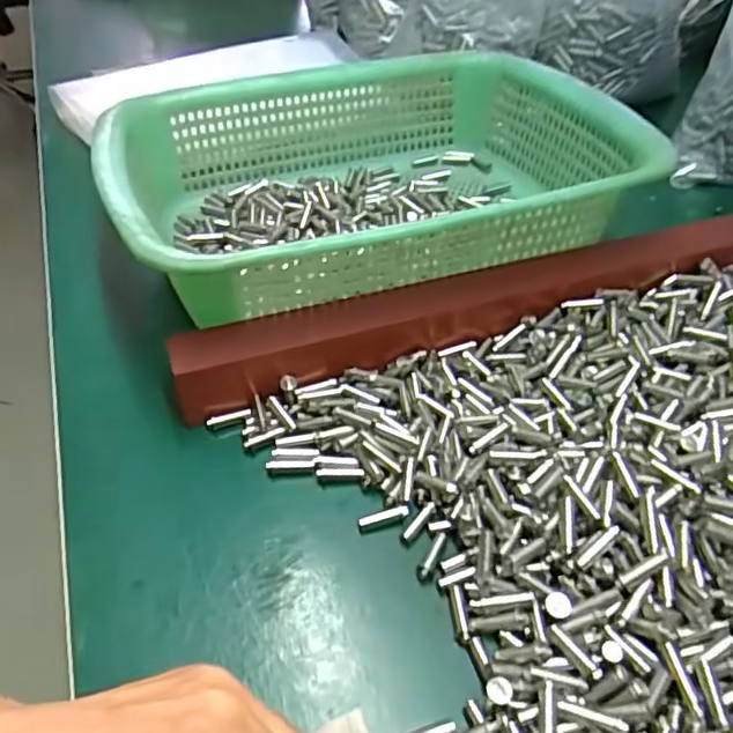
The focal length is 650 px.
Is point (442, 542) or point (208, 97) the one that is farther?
point (208, 97)

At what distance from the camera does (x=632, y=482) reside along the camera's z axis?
263 millimetres

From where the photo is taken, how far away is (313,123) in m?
0.47

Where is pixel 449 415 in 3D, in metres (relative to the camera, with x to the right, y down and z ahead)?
(0.039, 0.023, 0.309)

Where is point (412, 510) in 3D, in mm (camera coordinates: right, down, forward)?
(20, 62, 278)

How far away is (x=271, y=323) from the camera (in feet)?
1.04

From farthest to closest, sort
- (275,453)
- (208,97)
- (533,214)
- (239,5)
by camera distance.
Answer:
1. (239,5)
2. (208,97)
3. (533,214)
4. (275,453)

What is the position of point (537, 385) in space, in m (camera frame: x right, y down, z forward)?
(0.087, 0.010, 0.331)

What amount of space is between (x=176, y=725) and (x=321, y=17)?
29.56 inches

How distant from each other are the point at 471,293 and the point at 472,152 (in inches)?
8.78

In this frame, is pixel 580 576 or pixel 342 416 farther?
pixel 342 416

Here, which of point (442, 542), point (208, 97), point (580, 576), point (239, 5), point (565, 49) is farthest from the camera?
point (239, 5)

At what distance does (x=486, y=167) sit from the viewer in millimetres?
485

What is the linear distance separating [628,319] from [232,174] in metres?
0.29

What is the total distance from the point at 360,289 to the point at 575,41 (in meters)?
0.36

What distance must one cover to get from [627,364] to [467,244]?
99 mm

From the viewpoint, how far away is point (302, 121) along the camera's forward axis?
468mm

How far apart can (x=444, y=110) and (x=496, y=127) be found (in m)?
0.04

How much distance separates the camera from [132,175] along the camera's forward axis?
0.41 metres

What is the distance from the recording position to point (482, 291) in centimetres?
33.6

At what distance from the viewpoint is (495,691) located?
21.4cm

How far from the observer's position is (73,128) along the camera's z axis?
554mm

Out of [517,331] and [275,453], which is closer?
[275,453]
